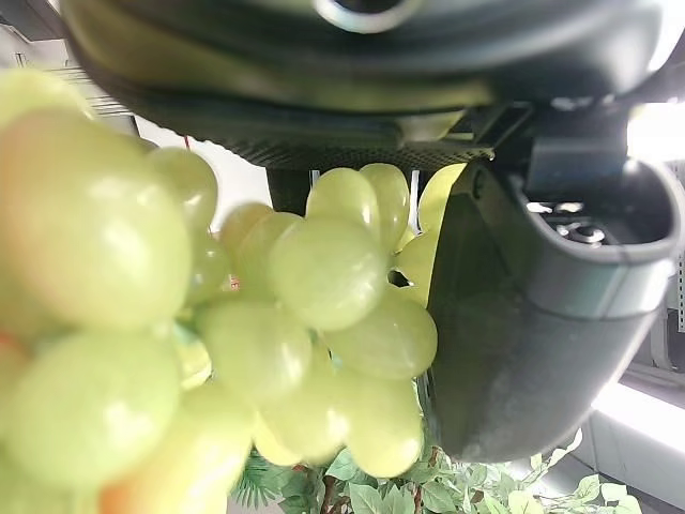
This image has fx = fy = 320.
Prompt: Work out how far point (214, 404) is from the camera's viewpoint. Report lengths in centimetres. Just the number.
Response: 6.7

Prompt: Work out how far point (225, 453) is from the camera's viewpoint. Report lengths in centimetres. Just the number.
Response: 6.6

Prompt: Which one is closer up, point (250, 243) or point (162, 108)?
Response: point (162, 108)

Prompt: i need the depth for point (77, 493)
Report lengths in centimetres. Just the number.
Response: 5.6

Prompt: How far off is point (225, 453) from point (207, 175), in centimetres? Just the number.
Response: 5.9

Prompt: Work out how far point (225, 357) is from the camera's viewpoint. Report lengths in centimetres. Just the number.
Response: 7.0

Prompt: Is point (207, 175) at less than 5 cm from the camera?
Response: Nope

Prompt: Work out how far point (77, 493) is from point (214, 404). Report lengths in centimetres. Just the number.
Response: 2.6

